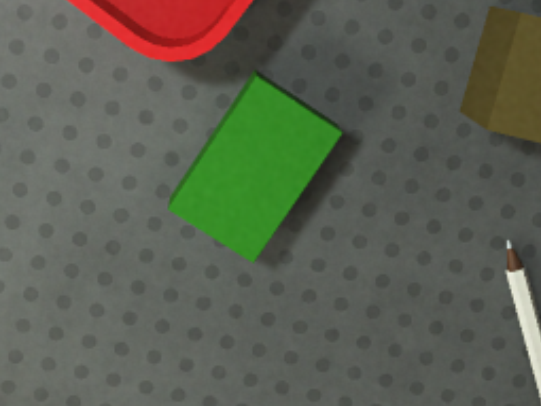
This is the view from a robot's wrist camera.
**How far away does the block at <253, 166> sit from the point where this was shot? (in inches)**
I'd estimate 14.9 inches.

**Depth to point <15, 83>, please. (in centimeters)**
38.6 centimeters from the camera.

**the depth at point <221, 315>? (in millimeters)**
That's 412 millimeters.

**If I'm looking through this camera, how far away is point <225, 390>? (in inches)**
16.5 inches, roughly.

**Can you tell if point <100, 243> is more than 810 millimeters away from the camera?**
No.

